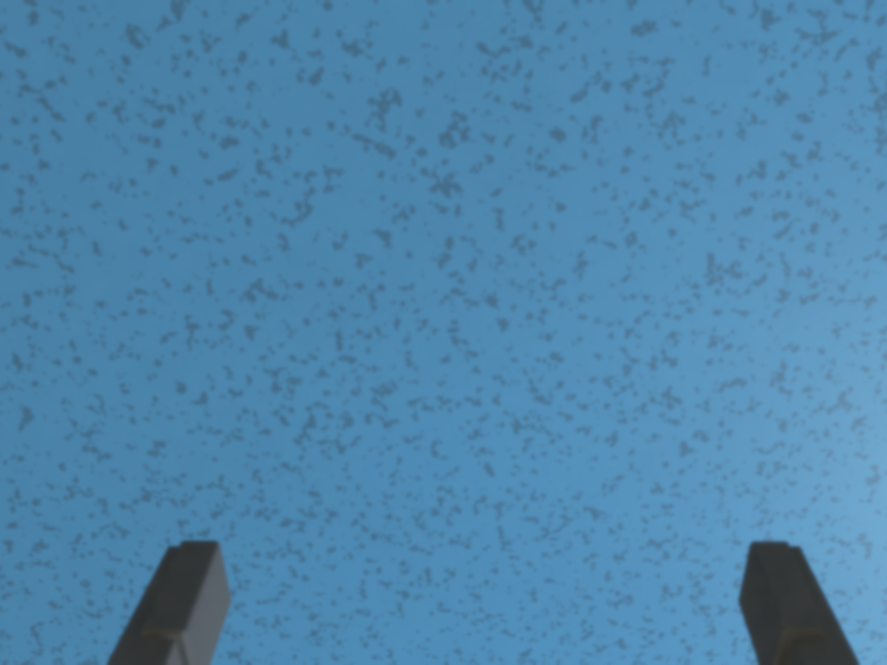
Question: Calculate the end-effector-frame translation, excluding approach, that aligns the gripper with the surface at column 136, row 20. In m, please. Tell me briefly.
Answer: Shift it 0.064 m to the left and 0.072 m up.

Question: Along the gripper's forward direction, how far do the fingertips have left to the surface at column 136, row 20 (m)? Tell me briefly.
Answer: Roughly 0.067 m.

Question: Give the distance from the end effector fingertips to the surface at column 823, row 549. In m, please. Tell me briefly.
Answer: About 0.126 m straight-line.

